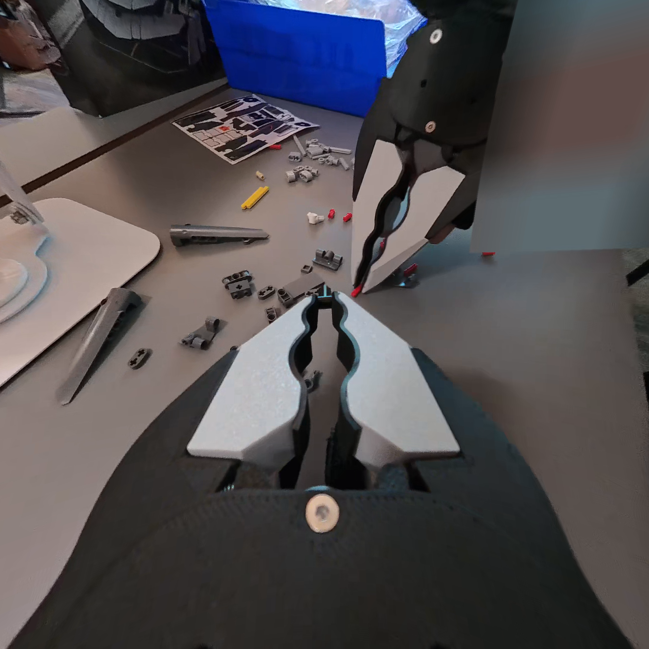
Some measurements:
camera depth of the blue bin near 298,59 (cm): 38.9
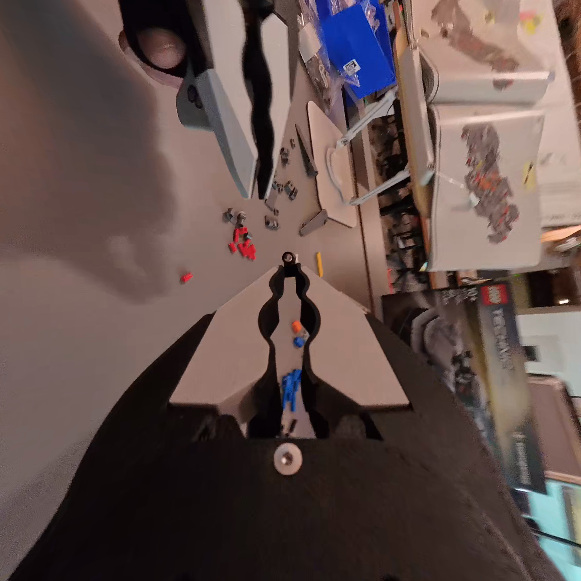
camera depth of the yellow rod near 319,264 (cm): 41.0
